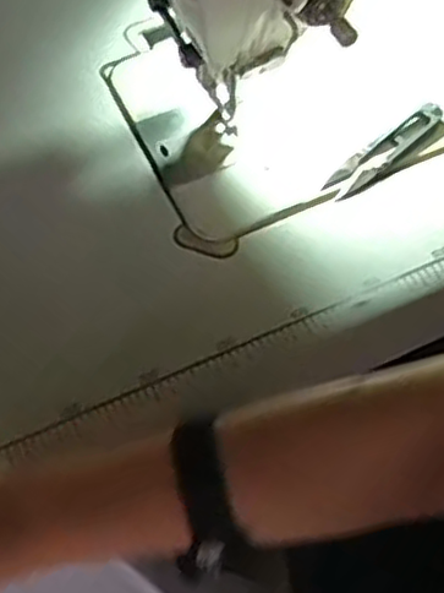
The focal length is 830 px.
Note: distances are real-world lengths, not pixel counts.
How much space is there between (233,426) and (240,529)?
53mm

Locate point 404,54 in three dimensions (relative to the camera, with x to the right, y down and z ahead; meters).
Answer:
(0.208, -0.275, 0.973)

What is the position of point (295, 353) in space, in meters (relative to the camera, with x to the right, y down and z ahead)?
(0.045, 0.035, 0.513)

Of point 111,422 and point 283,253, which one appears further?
point 283,253

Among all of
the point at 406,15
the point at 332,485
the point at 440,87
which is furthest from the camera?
the point at 440,87

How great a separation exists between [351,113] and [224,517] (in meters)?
0.81

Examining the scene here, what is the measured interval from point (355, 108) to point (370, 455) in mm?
801

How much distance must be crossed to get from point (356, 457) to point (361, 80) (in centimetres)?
75.1

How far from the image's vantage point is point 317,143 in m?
1.19

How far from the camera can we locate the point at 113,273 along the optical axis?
0.56 metres

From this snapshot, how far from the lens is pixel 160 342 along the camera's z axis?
56.5cm

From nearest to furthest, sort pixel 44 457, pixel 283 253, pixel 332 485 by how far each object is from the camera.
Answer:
pixel 332 485 → pixel 44 457 → pixel 283 253

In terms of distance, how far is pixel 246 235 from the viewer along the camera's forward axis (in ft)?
1.81

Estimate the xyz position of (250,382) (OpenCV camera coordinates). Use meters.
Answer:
(0.017, 0.052, 0.500)

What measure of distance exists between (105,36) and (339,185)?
0.765 ft

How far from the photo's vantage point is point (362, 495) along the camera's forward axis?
39.4 centimetres

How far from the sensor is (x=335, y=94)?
3.571 feet

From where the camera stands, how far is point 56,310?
1.871ft

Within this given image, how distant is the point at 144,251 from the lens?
55.1cm

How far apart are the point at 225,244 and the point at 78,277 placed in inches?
4.01

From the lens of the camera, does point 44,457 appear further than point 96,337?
No

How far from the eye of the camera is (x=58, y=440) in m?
0.48
